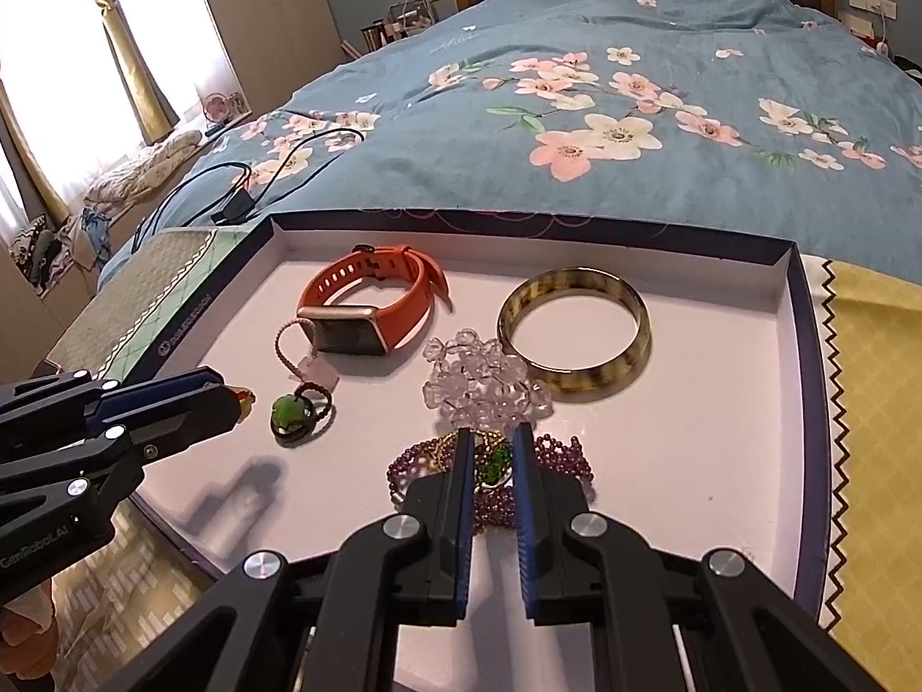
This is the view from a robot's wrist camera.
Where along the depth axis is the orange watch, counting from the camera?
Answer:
Roughly 0.187 m.
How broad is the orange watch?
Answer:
About 0.068 m across.
